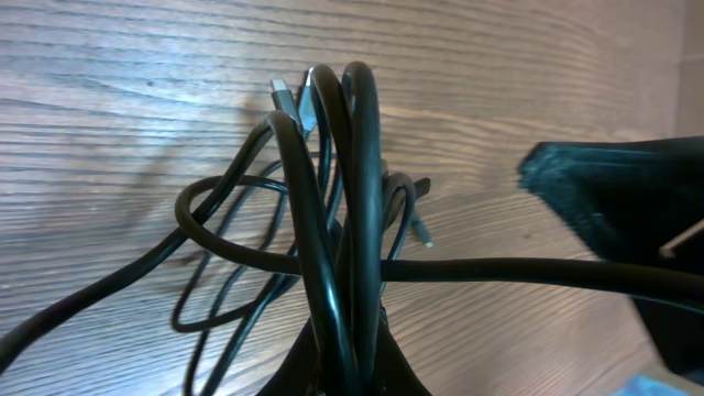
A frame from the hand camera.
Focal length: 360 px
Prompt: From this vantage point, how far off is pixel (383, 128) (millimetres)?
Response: 275 mm

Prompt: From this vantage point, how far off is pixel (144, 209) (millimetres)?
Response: 191 mm

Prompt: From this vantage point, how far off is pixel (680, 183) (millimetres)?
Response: 135 mm

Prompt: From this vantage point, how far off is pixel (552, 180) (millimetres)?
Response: 142 mm

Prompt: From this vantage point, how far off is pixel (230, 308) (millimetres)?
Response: 222 mm

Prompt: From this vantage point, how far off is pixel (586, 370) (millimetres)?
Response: 521 mm

